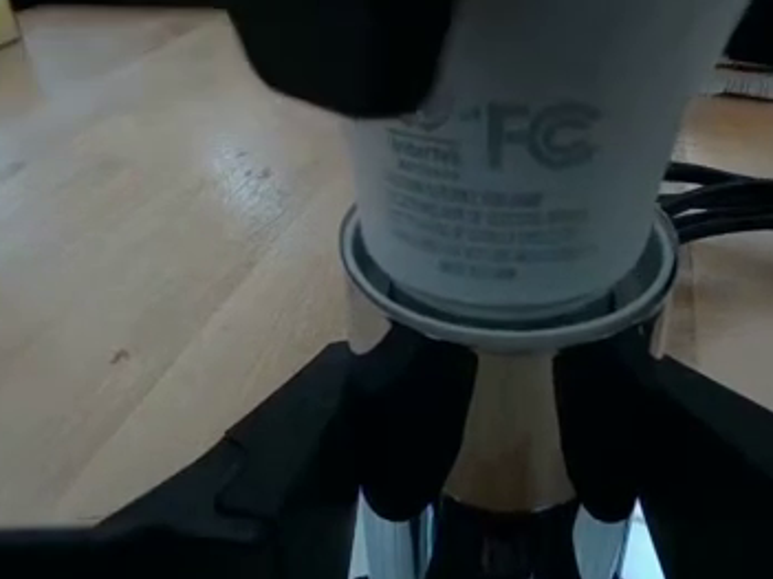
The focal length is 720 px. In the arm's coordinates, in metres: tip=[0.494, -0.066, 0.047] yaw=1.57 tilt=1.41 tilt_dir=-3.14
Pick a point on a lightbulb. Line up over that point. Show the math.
Lightbulb: pixel (514, 181)
Where the gripper would land: (484, 570)
Offset right in the picture ≈ -0.003 m
Offset up in the picture ≈ -0.029 m (as if seen from straight overhead; perspective puts the point's pixel above the landing spot)
Picture right, in the arm's axes = (cos(yaw), sin(yaw)) = (cos(1.57), sin(1.57)) = (0.001, 1.000)
Picture up, in the arm's axes = (-sin(yaw), cos(yaw)) = (-1.000, 0.001)
Move = offset right × picture right + offset up × picture up = -0.003 × (0.001, 1.000) + (-0.029) × (-1.000, 0.001) = (0.029, -0.003) m
Goal = tip + move = (0.494, -0.066) + (0.029, -0.003) = (0.523, -0.069) m
Length of the move = √(0.029² + (-0.003)²) = 0.029 m
Lined up to begin with (within 0.02 m)? 0.029 ≥ 0.02, so no
